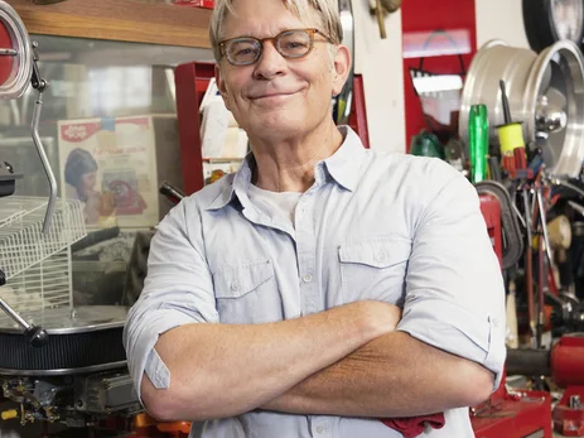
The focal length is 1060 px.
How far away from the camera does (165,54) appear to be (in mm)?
3308

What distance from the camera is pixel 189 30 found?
3237 mm

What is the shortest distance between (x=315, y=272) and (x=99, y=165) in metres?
1.47

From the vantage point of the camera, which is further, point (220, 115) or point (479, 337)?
point (220, 115)

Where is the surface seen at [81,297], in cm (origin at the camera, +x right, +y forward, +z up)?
(-61, 307, -23)

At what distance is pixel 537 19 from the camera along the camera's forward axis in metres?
5.20

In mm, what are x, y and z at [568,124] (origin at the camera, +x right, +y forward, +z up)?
(1304, 4974, 446)

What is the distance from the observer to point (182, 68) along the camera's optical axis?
10.6ft

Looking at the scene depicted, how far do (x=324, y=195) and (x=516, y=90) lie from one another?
270cm

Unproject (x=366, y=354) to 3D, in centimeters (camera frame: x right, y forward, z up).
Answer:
(12, 175, -22)

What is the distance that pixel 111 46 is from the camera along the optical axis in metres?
3.11

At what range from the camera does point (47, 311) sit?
2636 mm

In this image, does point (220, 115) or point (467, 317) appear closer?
point (467, 317)

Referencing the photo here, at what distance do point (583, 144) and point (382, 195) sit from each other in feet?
10.8

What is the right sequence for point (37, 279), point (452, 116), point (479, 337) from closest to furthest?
point (479, 337)
point (37, 279)
point (452, 116)

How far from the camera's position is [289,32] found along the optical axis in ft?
6.18

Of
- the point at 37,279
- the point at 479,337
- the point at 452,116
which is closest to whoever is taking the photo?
the point at 479,337

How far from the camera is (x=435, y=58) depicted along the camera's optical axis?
447 centimetres

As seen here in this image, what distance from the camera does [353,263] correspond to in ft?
6.01

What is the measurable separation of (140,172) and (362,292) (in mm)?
1592

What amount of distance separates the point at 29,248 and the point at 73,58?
2.00ft

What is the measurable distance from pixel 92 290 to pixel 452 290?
160cm

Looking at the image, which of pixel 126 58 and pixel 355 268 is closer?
pixel 355 268
